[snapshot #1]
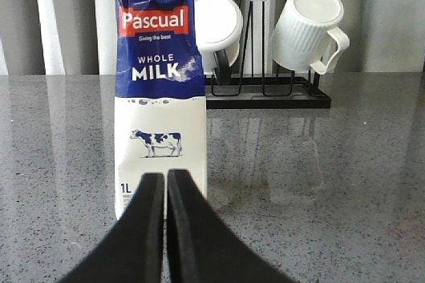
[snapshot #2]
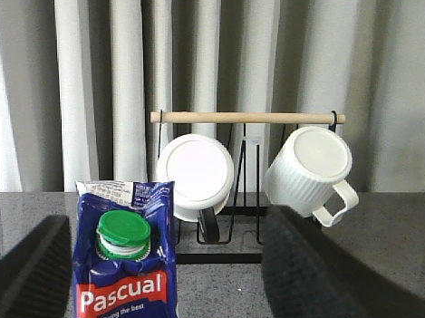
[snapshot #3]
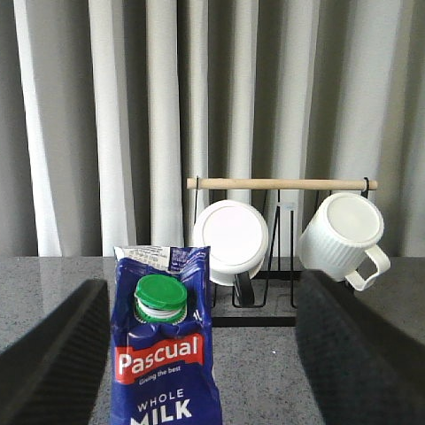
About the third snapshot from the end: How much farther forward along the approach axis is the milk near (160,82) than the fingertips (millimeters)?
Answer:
169 mm
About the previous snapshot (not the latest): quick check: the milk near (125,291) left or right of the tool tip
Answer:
Left
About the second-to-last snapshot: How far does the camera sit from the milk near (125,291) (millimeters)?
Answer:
244 mm
